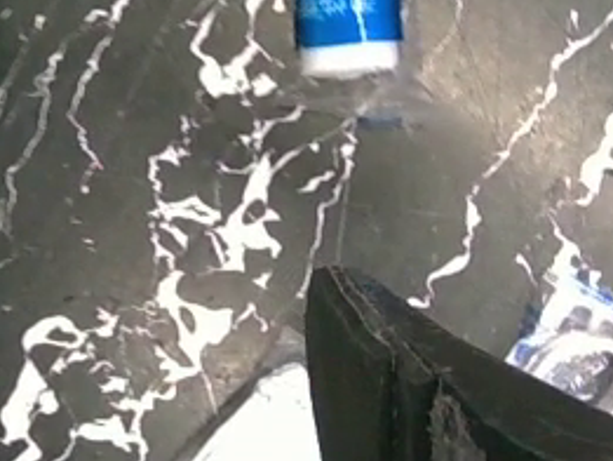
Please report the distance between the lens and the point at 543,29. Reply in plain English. From the viewpoint of this photo, the point at 543,29 is 11.5 in away.
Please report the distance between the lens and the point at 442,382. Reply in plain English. From the viewpoint of this photo, the point at 442,382 is 3.8 in away.
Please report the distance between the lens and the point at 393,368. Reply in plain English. From the viewpoint of this photo, the point at 393,368 is 4.1 in away.
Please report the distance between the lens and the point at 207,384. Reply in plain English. From the viewpoint of this photo, the point at 207,384 is 12.3 in away.
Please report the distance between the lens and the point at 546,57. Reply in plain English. From the viewpoint of this photo, the point at 546,57 is 11.5 in away.
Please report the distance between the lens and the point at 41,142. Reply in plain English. From the viewpoint of this photo, the point at 41,142 is 12.0 in away.
